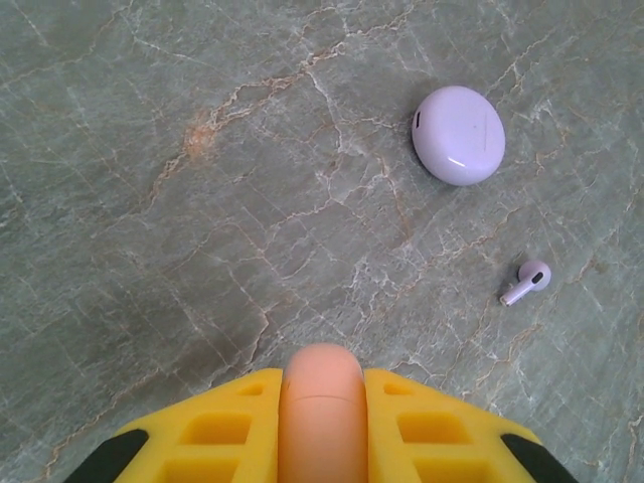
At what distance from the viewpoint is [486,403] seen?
7.37 inches

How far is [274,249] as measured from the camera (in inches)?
6.26

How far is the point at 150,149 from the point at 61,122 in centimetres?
3.0

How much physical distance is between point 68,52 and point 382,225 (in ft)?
0.459

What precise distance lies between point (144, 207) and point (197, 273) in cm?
3.0

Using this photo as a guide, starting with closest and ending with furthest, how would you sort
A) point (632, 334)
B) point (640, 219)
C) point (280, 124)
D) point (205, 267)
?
point (205, 267) < point (280, 124) < point (632, 334) < point (640, 219)

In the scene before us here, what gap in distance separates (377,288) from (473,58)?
14.9 centimetres

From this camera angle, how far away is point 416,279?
7.22 inches

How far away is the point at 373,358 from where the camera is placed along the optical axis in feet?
0.552

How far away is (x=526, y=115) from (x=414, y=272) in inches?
5.18

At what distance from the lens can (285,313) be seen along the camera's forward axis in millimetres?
156

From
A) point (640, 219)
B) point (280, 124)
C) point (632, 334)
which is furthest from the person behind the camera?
point (640, 219)

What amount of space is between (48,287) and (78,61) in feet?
0.267

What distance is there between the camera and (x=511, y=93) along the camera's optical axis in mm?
234

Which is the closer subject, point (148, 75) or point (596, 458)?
point (148, 75)

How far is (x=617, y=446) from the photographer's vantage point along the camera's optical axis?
0.712 ft

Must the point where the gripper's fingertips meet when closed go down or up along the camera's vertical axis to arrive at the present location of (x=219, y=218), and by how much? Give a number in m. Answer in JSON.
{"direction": "up", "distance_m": 0.044}

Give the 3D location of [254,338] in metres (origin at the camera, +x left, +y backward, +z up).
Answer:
(0.024, -0.150, -0.036)

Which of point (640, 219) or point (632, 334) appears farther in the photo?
point (640, 219)

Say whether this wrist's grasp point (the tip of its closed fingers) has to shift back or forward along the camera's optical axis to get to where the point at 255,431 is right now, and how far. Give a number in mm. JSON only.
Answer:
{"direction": "back", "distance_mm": 29}

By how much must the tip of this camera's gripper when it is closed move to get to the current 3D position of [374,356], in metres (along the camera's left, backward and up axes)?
(-0.023, -0.075, -0.014)

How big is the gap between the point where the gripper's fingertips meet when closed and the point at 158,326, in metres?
0.072

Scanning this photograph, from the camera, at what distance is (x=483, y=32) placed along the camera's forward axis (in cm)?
23.3

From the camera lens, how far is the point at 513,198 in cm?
21.9

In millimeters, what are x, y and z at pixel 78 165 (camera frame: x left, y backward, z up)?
(83, -136, 27)

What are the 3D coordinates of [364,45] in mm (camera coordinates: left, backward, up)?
(-24, -196, 98)

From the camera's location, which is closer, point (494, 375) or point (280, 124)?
point (280, 124)
